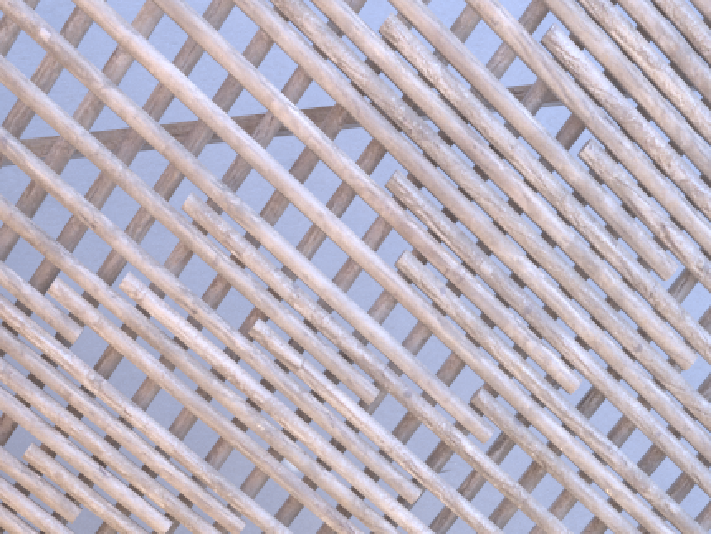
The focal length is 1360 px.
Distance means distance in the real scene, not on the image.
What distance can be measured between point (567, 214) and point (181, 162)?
2.10ft

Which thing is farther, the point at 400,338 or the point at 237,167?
the point at 400,338

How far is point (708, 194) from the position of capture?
2.59 metres

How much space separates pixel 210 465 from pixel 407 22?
2.45 feet

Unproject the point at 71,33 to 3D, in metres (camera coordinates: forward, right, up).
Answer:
(2.51, -0.44, 0.33)

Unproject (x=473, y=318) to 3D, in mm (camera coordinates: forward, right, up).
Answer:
(2526, 200, -80)

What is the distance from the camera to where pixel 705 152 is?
8.48ft

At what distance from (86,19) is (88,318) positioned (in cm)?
43

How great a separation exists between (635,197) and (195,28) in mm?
750

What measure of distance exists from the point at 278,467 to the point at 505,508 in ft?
1.42

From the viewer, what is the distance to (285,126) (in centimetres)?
252

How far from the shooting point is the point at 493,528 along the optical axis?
99.1 inches

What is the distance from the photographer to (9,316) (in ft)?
7.95

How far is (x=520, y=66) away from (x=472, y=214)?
4.30 ft

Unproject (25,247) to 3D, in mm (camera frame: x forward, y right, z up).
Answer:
(3739, -812, 44)

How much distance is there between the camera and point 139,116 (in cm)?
246

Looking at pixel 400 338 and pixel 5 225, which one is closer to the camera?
pixel 5 225

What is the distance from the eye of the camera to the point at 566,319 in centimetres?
255

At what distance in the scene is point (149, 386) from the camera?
2506mm

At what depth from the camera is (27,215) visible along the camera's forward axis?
2.50m
